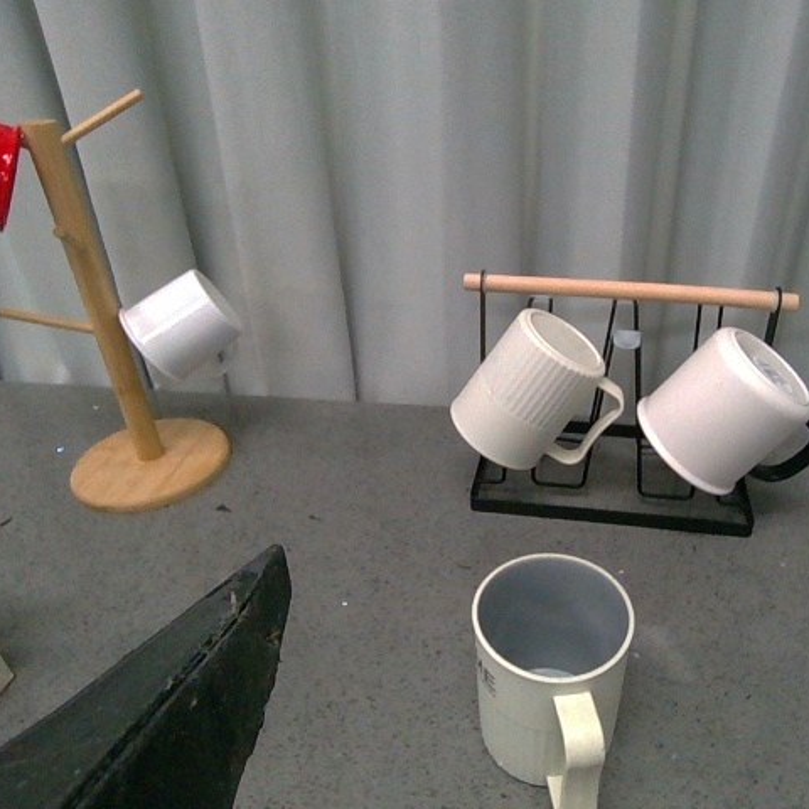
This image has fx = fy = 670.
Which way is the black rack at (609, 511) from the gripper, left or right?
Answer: Right.
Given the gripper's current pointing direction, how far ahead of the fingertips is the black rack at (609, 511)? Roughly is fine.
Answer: ~0.34 m.
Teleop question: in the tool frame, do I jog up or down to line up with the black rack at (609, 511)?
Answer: Down.
